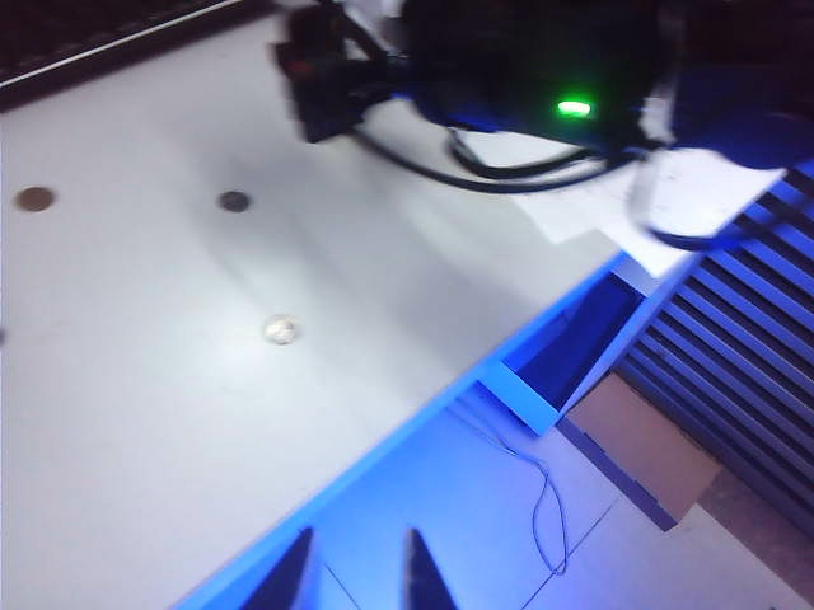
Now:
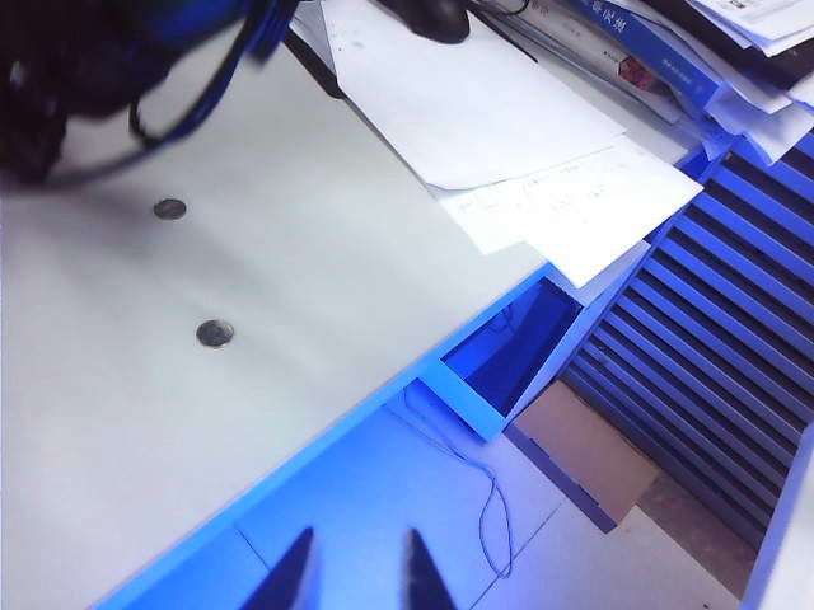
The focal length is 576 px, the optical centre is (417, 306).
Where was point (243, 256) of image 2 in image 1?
[306, 249]
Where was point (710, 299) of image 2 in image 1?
[780, 288]
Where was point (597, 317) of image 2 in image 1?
[656, 307]
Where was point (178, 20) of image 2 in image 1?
moved
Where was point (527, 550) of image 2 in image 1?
[581, 548]
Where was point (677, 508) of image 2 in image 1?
[740, 507]
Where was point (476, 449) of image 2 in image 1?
[527, 443]
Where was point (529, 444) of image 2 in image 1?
[583, 438]
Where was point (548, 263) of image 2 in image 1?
[621, 251]
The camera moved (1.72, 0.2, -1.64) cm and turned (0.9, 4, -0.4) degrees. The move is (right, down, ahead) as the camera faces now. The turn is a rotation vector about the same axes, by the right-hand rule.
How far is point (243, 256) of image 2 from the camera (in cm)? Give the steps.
Same point in image 1: (306, 249)
Lens distortion: small
Corrected for the turn = (306, 249) rotated by (-0.9, -4, 0.4) degrees = (264, 256)
Shift in x = 264 - 243 = 21 px
Pixels from centre = 264 - 417 = -153 px
Depth = (focal length * move right - pixels from centre * move ahead) / shift = (576 * 1.72 - (-153) * (-1.64)) / 21 = (990.72 - 250.92) / 21 = 739.8 / 21 = 35.2 cm
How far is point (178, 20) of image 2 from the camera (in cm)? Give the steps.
Same point in image 1: it moved, so can't triangulate
Estimated depth ≈ 23.2 cm
